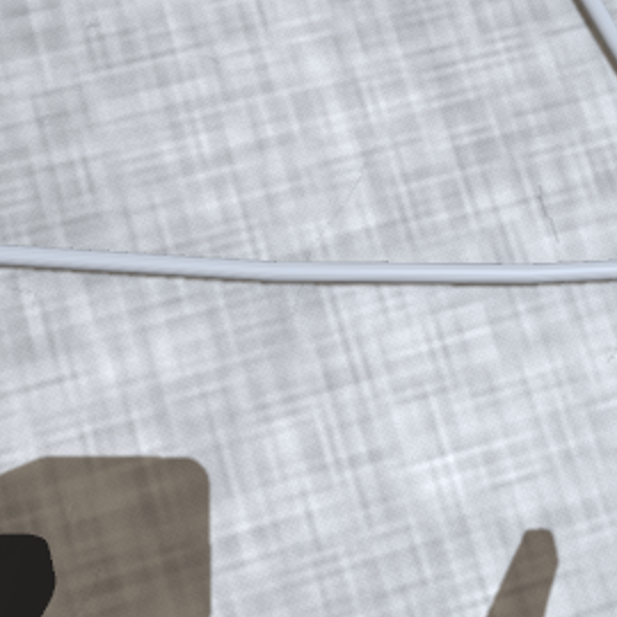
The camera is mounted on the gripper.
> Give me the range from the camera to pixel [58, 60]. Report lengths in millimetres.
244 mm
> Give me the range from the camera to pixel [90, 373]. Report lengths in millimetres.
223 mm
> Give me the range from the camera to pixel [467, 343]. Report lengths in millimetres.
219 mm
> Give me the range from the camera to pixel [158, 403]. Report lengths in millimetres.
220 mm
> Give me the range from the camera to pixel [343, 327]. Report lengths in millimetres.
222 mm
